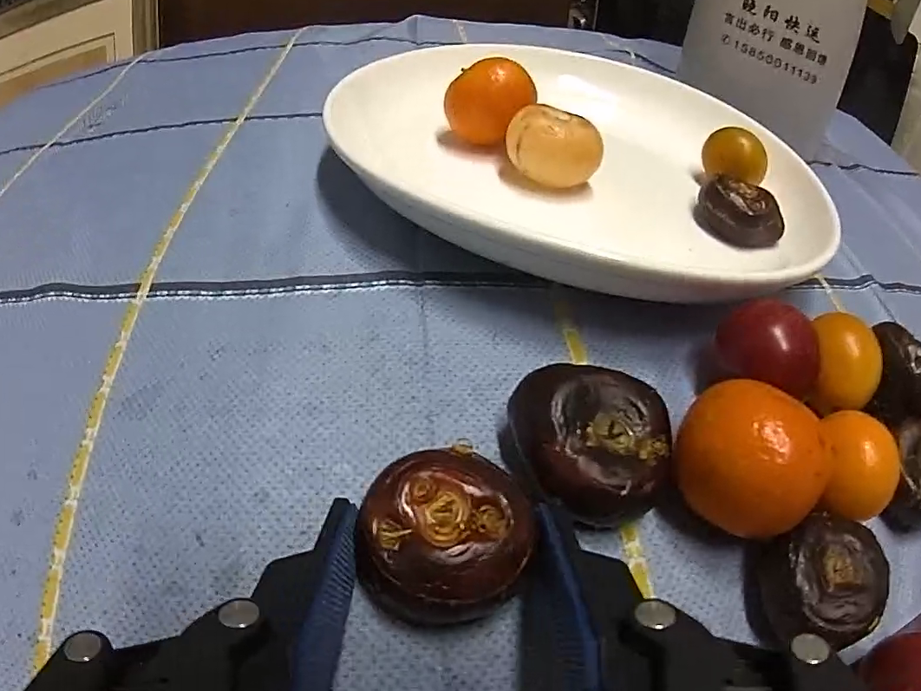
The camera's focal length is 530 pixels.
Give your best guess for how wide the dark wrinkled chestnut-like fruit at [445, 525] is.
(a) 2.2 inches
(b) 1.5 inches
b
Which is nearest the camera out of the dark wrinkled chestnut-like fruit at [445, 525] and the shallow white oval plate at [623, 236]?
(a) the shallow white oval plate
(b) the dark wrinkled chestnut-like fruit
b
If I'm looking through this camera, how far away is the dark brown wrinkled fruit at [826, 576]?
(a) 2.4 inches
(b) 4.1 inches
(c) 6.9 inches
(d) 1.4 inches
b
